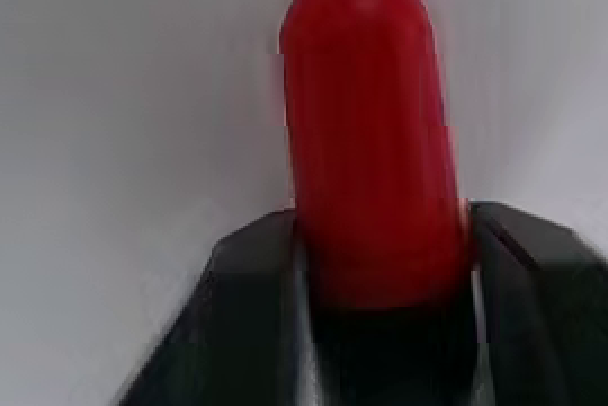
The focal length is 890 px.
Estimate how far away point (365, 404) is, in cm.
9.0
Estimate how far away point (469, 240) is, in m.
0.091
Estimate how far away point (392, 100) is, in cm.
8.7
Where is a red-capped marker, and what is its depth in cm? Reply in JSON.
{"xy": [368, 131], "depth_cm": 8.7}
